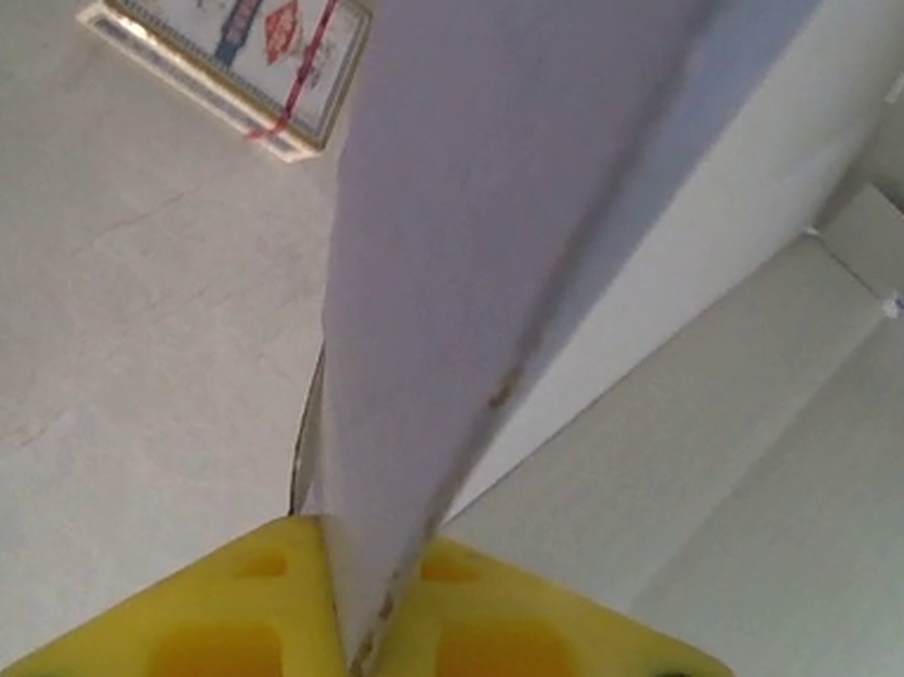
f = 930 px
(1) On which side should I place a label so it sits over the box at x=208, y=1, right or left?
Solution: Left
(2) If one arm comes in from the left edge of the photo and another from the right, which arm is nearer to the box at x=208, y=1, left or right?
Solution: Left
